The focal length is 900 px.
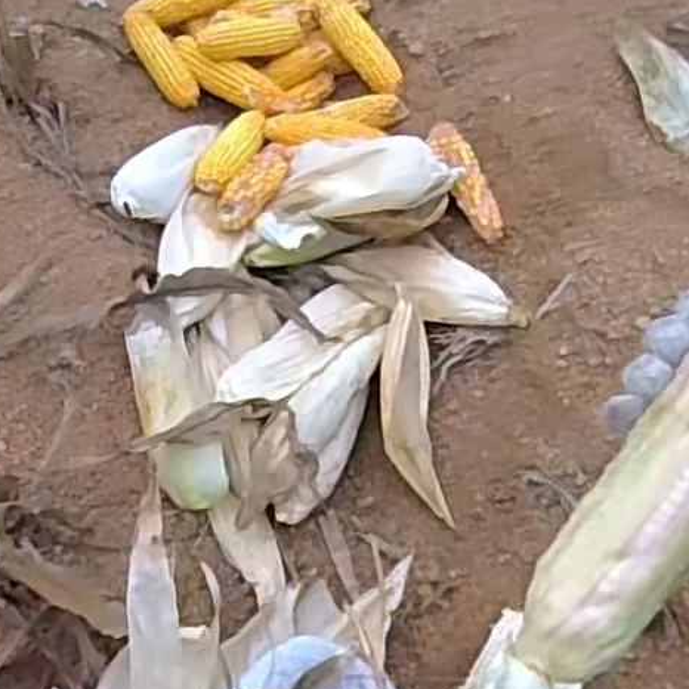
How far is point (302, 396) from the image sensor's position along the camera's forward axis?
0.824 metres

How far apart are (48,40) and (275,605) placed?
2.391ft

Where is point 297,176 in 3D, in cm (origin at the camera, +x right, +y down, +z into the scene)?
(-5.0, -18.0, 95.2)

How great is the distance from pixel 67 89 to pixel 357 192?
0.412 meters

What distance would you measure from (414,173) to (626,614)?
609 mm

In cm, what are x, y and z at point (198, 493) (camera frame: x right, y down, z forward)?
(-12.8, 12.9, 78.3)

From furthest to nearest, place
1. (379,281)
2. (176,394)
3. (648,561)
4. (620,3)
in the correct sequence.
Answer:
(620,3)
(379,281)
(176,394)
(648,561)

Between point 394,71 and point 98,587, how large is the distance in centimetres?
68.3

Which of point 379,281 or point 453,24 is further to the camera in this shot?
point 453,24

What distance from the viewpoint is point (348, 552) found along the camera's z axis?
2.738 feet

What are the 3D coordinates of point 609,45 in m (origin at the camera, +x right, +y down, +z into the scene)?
(0.297, -0.339, 1.026)

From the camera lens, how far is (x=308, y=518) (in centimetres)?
84.9

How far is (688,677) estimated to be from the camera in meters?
0.702

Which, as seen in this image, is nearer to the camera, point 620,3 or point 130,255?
point 130,255

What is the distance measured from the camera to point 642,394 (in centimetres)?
40.3

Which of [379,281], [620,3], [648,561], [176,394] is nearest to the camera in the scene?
[648,561]

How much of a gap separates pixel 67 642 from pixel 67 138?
0.555m

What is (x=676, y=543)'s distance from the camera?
1.192 feet

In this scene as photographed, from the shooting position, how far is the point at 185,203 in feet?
3.067

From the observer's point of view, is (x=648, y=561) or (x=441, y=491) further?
(x=441, y=491)

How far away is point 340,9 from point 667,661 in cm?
79.6

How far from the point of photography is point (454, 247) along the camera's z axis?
942mm

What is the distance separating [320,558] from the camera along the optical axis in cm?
83.1
